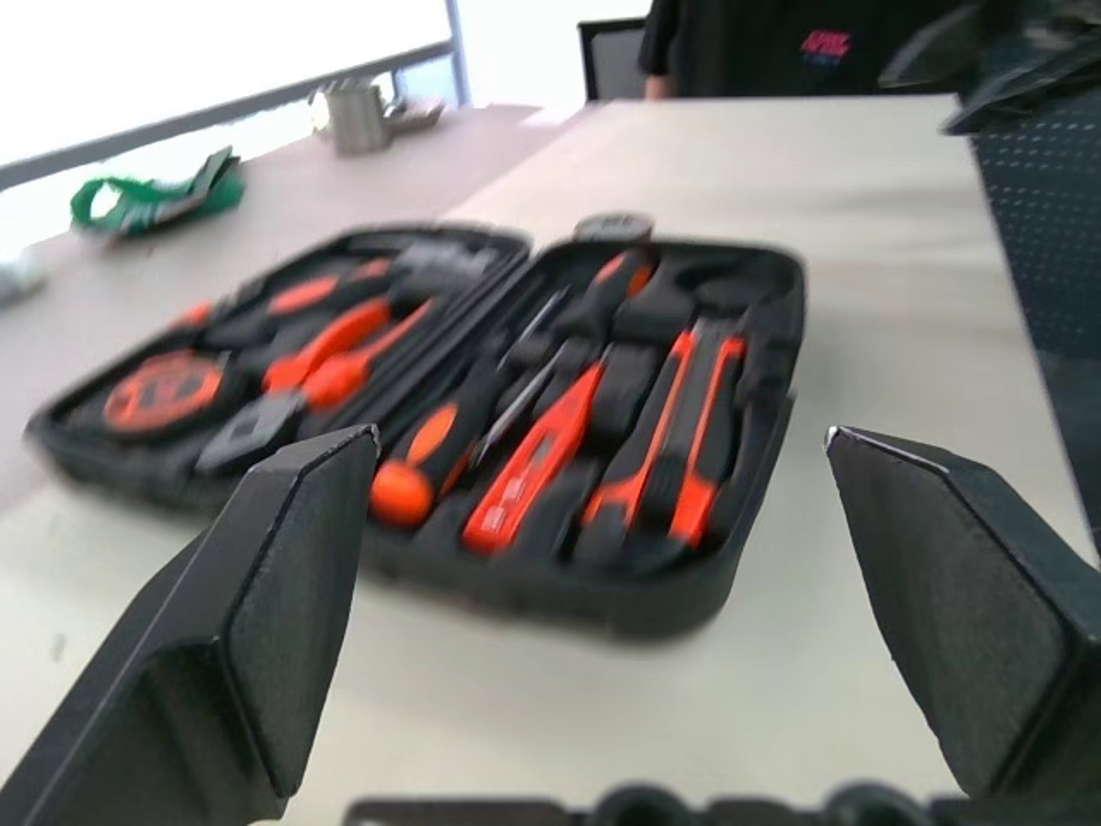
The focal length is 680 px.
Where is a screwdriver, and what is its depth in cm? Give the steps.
Pixel: (663, 477)
Opposite edges: (631, 434), (724, 469)
Size in the image = √((724 − 631)² + (469 − 434)²) = 99 px
Physical size ≈ 3.4 cm
Depth = focal length × physical size ÷ size in the image = 680 × 3.4 ÷ 99 = 23.4 cm
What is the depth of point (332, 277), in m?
0.373
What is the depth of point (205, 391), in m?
0.281
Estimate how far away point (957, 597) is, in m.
0.073
